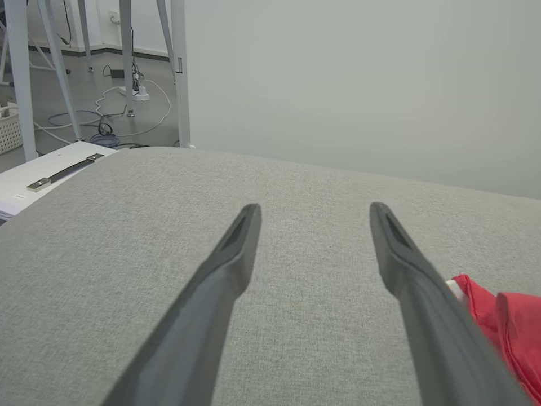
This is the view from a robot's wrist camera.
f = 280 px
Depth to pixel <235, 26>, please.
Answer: 0.582 m.
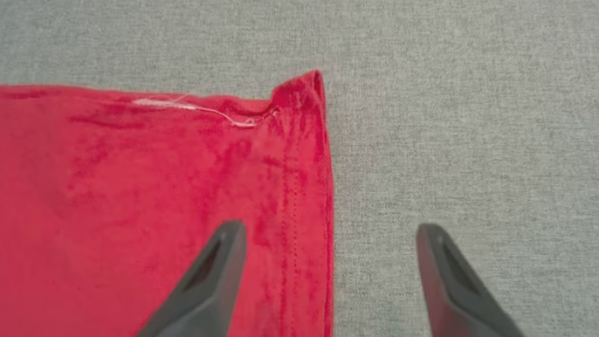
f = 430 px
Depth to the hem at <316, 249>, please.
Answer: 0.170 m.
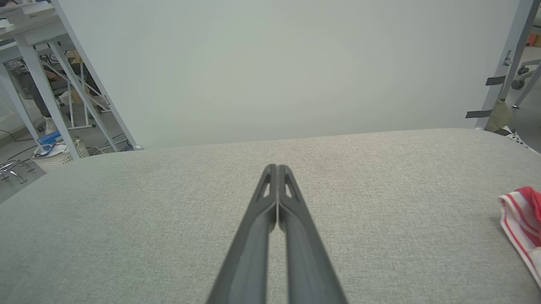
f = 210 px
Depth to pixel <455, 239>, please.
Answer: 0.204 m.
